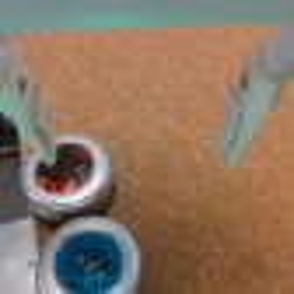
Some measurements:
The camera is 27.6 centimetres above the table.
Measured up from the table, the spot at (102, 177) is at 3.6 centimetres.
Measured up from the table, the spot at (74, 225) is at 3.8 centimetres.
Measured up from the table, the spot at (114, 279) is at 4.3 centimetres.
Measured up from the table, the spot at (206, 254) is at 0.0 centimetres.
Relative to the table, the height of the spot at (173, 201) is 0.0 centimetres.
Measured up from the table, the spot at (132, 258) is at 3.8 centimetres.
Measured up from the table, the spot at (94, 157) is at 3.9 centimetres.
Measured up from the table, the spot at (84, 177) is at 4.0 centimetres.
